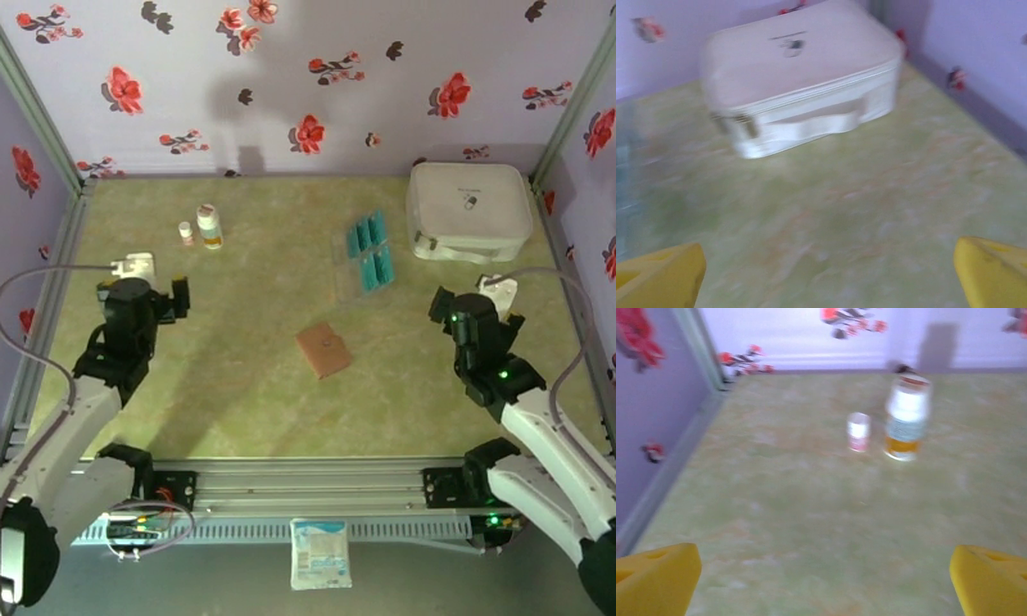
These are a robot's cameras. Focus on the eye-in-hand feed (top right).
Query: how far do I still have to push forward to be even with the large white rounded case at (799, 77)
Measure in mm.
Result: 245 millimetres along the approach axis.
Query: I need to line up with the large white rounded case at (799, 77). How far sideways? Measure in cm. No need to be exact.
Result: About 3 centimetres left.
